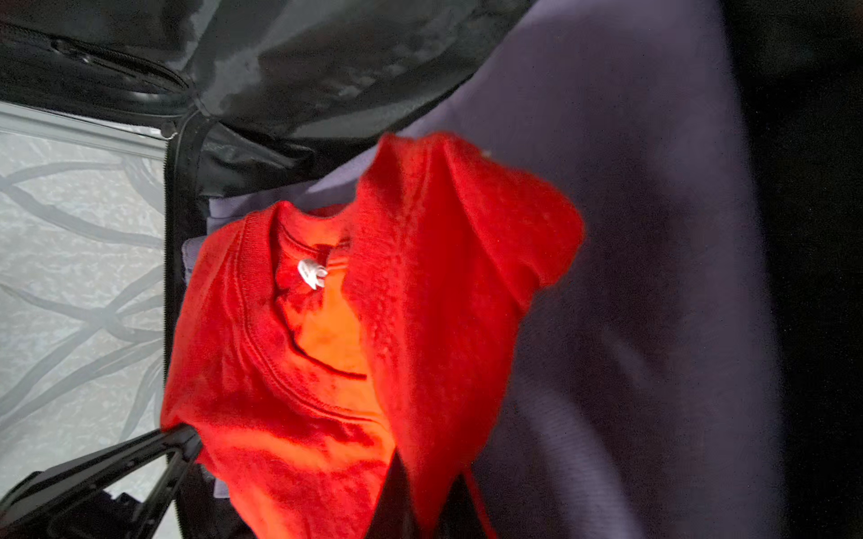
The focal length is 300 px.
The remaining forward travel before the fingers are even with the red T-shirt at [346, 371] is 2 inches.
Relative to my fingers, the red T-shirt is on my left.
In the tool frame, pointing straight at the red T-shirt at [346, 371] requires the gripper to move down.
